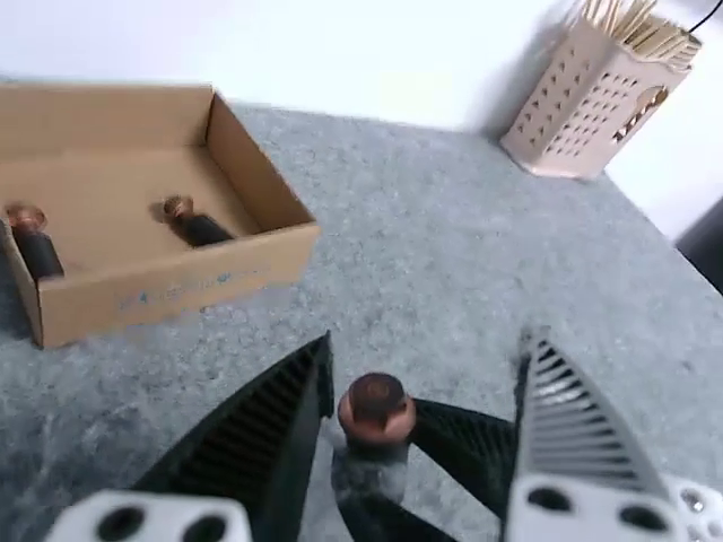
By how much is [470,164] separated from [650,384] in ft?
0.906

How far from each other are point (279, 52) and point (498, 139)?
301 mm

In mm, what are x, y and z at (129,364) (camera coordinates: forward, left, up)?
(255, 116, -46)

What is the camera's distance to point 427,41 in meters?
0.481

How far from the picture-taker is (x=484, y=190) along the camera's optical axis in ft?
1.732

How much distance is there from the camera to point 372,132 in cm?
51.8

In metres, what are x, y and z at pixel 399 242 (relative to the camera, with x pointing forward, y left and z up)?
(0.414, -0.030, 0.023)

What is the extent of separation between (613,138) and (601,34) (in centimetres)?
13.6

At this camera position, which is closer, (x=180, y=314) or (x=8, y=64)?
(x=180, y=314)

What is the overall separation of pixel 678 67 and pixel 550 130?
0.137 metres

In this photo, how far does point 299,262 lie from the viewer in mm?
322

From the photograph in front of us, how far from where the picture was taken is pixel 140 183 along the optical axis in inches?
13.48

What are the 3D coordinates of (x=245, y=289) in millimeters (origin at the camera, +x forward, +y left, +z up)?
(306, 70, -11)

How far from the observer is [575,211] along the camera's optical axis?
1.902 feet

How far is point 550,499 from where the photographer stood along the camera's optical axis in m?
0.075

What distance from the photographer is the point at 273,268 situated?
306mm

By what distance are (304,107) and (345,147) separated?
0.057 m

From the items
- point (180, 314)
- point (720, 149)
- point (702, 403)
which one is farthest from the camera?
point (720, 149)

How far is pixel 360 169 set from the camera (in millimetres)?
465

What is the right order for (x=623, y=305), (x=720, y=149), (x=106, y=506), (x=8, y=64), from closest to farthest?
(x=106, y=506) < (x=8, y=64) < (x=623, y=305) < (x=720, y=149)

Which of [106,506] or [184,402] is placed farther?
[184,402]

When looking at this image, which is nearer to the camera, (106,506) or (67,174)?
(106,506)

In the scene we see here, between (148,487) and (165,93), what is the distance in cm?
31.8
